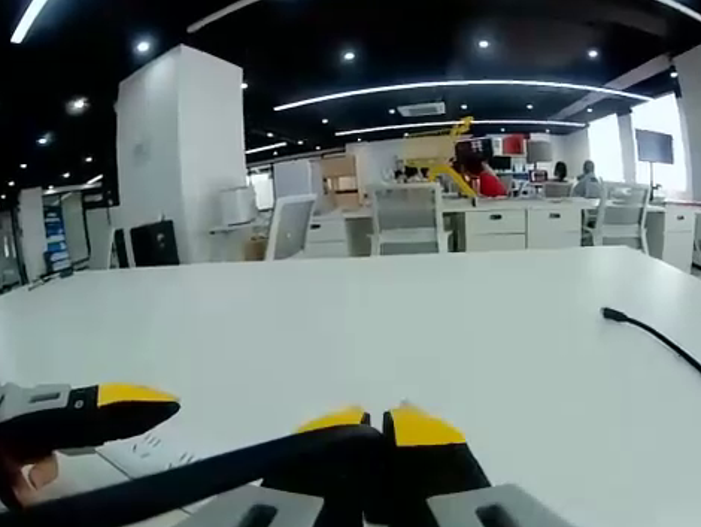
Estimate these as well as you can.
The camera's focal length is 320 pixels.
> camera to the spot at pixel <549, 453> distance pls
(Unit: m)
0.136 m
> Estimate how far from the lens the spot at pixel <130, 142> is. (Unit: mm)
2405 mm
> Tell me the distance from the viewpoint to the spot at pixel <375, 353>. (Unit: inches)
11.8 in
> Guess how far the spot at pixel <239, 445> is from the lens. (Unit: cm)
18.2 cm
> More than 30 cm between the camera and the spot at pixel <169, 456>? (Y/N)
N
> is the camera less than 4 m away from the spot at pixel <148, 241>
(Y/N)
Y
